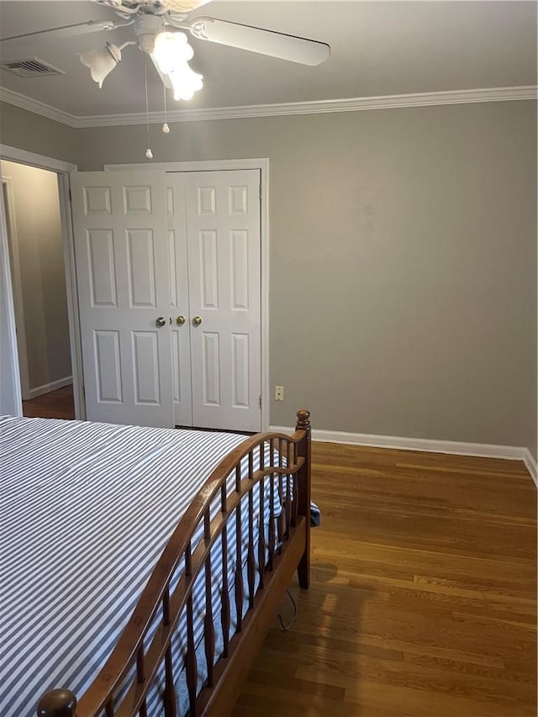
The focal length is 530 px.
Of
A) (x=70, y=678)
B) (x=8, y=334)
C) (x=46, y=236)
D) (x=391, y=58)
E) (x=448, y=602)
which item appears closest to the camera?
(x=70, y=678)

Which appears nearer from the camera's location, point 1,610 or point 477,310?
point 1,610

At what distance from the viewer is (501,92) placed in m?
3.39

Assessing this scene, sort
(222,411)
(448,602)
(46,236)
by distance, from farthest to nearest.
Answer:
1. (46,236)
2. (222,411)
3. (448,602)

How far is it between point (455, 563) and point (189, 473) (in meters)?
1.47

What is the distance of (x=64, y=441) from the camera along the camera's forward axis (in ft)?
7.42

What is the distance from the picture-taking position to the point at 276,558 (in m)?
1.92

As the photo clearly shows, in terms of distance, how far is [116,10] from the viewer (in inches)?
68.9

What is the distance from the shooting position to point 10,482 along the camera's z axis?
1848 mm

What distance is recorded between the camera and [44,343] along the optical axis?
18.4ft

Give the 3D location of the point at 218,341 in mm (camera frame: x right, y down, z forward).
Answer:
(-402, -133, 4195)

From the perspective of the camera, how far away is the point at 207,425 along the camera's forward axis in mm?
4352

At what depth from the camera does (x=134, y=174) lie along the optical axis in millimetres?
3977

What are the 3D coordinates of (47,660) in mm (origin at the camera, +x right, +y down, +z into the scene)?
(-444, 604, 1063)

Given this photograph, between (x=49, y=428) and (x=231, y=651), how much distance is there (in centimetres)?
141

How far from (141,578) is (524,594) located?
1821mm

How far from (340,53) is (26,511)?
2.59 metres

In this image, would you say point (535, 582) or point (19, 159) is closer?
point (535, 582)

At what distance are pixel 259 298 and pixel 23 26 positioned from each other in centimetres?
220

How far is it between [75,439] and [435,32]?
8.14ft

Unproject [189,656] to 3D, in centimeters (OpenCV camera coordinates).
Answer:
(-19, 70, 124)

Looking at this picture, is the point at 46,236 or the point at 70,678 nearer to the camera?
the point at 70,678

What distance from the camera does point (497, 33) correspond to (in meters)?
2.49
